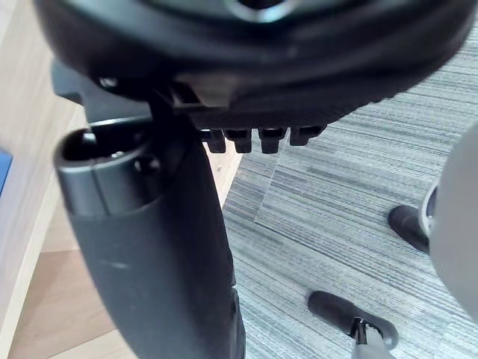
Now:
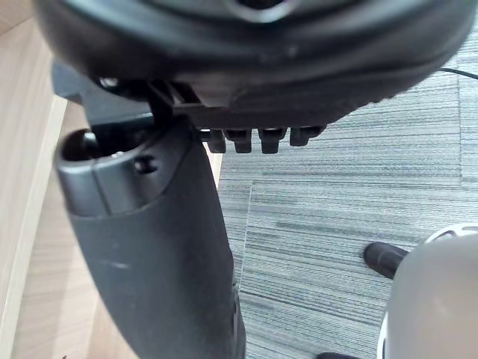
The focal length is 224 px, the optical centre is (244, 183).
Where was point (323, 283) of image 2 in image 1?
[338, 232]
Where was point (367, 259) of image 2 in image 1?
[391, 219]
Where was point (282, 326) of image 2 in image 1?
[287, 260]
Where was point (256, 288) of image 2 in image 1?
[271, 223]
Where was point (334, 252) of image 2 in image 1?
[359, 207]
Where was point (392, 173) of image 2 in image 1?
[449, 141]
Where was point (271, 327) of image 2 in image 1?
[276, 259]
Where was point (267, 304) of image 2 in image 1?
[278, 239]
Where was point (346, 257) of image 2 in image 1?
[370, 214]
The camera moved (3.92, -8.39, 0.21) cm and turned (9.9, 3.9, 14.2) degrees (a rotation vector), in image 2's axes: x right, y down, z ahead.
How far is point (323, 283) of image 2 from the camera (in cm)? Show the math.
In image 1: (338, 232)
Lens distortion: small
Without the rotation = (338, 232) rotated by (-9.9, -3.9, -14.2) degrees = (338, 248)
Shift in y = 248 - 283 = -35 px
Pixels from centre = 248 - 183 = 65 px
Depth = (focal length · move down - pixels from centre · move ahead) / shift = (224 · (-8.39) - 65 · 0.21) / (-35) = (-1879.36 - 13.65) / (-35) = -1893.01 / (-35) = 54.1 cm
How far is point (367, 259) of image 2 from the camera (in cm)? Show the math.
In image 1: (391, 219)
Lens distortion: small
Without the rotation = (391, 219) rotated by (-9.9, -3.9, -14.2) degrees = (383, 222)
Shift in y = 222 - 259 = -37 px
Pixels from centre = 222 - 183 = 39 px
Depth = (focal length · move down - pixels from centre · move ahead) / shift = (224 · (-8.39) - 39 · 0.21) / (-37) = (-1879.36 - 8.19) / (-37) = -1887.55 / (-37) = 51.0 cm
